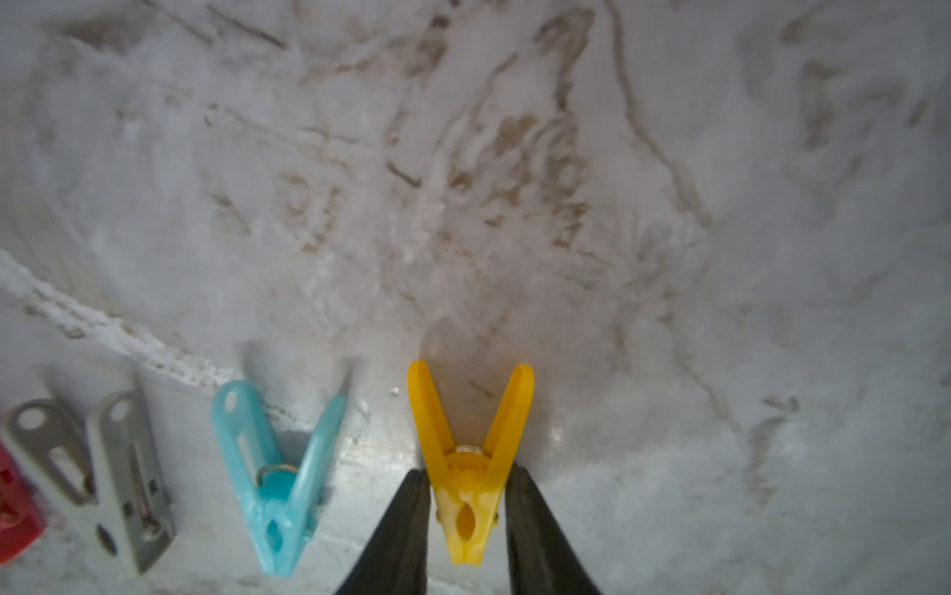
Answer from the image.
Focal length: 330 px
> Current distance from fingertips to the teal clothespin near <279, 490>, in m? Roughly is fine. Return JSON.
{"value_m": 0.05}
